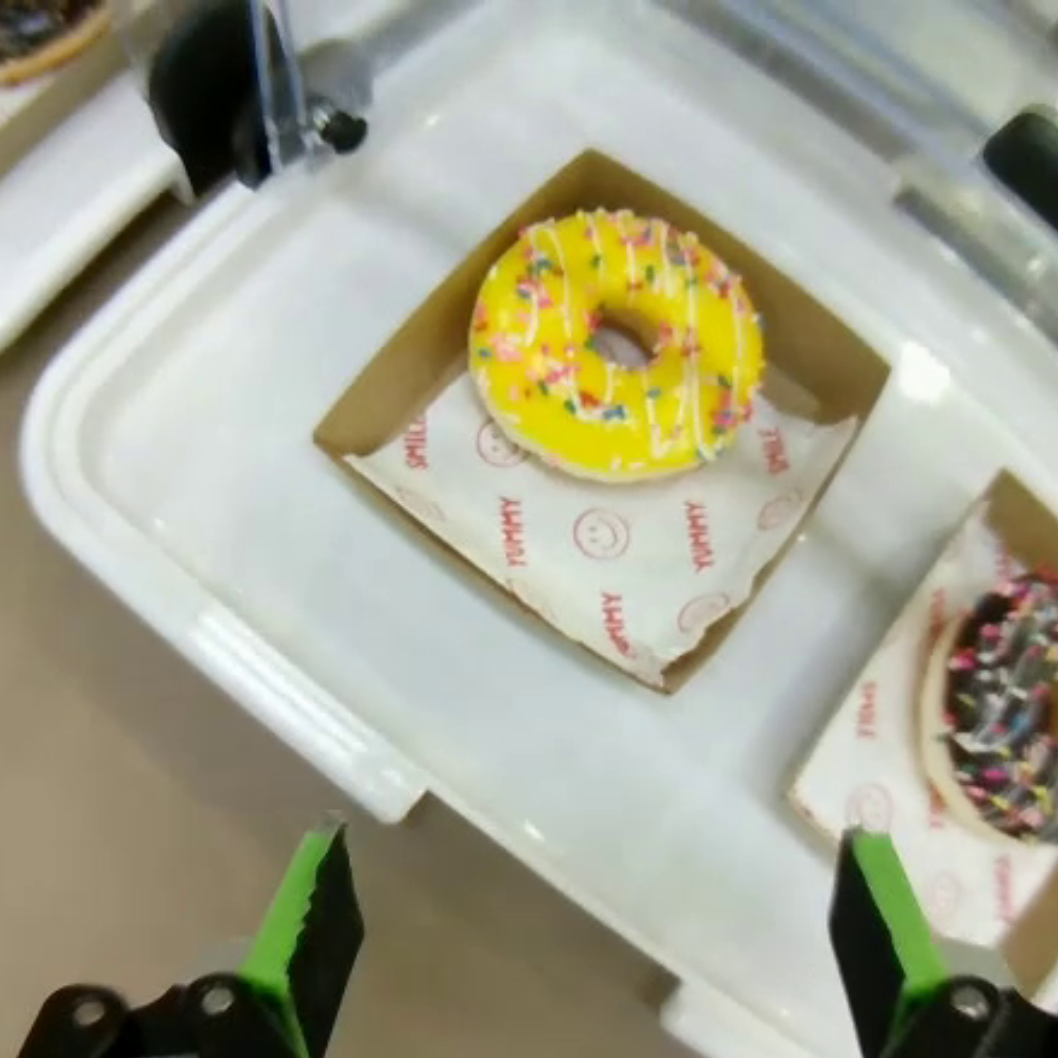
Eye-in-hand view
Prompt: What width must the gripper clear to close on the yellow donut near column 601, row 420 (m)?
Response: 0.092 metres

